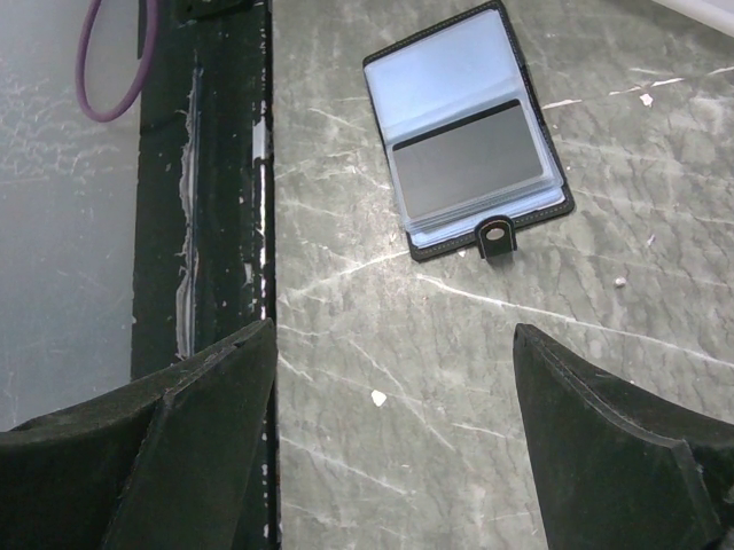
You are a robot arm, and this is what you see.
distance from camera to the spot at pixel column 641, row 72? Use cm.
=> 28.5cm
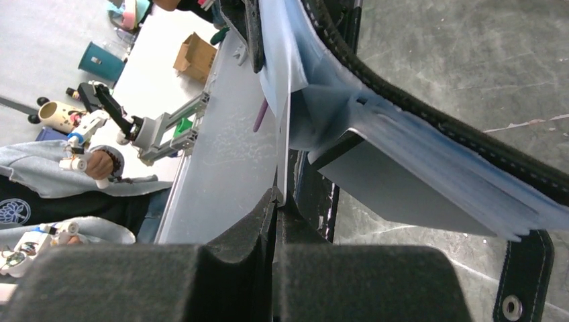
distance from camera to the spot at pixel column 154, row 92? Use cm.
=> 262.8cm
